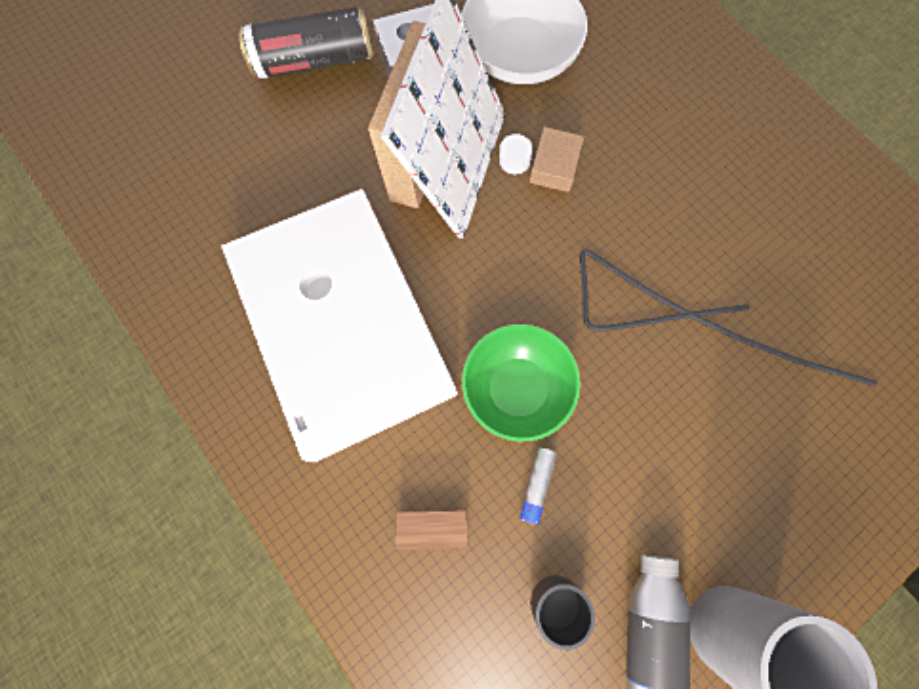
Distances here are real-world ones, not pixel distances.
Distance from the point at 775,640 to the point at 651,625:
103 millimetres
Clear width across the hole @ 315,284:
30 millimetres
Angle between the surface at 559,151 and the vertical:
90°
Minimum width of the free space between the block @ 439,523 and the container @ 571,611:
68 millimetres
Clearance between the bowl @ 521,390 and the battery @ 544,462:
14 millimetres
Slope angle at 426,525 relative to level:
0°
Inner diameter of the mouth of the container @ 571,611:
40 millimetres
